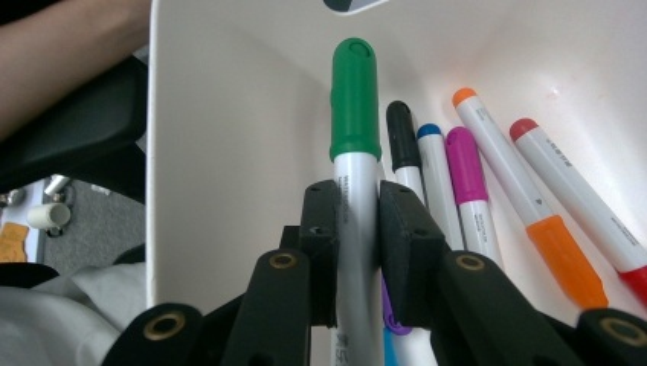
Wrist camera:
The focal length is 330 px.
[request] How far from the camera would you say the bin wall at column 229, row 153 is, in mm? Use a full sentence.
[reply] By my estimate, the bin wall at column 229, row 153 is 118 millimeters from the camera.
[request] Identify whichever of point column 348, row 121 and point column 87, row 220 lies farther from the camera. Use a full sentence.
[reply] Between point column 348, row 121 and point column 87, row 220, the one lying at greater depth is point column 87, row 220.
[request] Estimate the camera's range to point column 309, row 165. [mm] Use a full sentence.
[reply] By my estimate, point column 309, row 165 is 183 millimeters from the camera.
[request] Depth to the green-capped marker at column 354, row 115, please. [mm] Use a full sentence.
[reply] The camera is separated from the green-capped marker at column 354, row 115 by 105 millimeters.
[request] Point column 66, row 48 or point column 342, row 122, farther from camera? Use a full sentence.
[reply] Checking point column 66, row 48 against point column 342, row 122, the farther from the camera turns out to be point column 66, row 48.
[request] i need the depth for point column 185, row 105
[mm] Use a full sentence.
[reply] The camera is separated from point column 185, row 105 by 102 millimeters.
